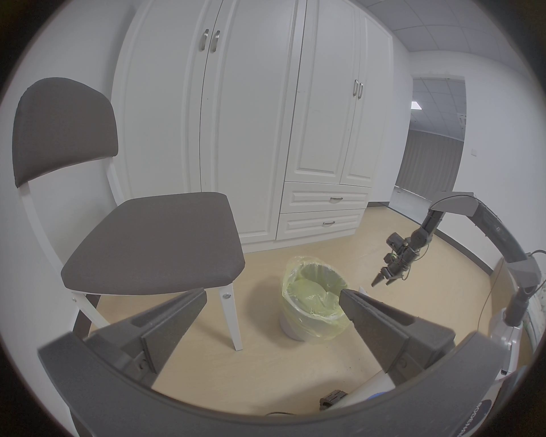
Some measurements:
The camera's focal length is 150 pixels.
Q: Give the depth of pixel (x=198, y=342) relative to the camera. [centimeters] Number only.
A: 39.7
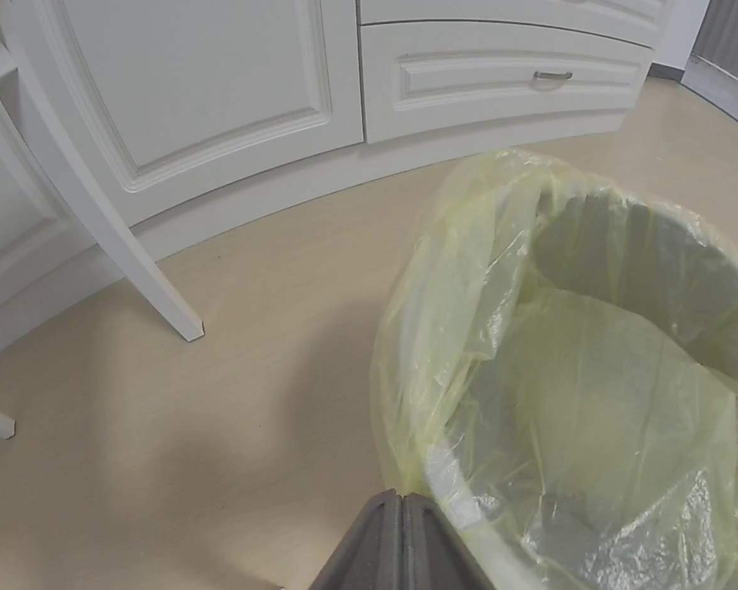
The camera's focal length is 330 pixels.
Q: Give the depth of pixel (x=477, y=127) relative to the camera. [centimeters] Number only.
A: 58.1
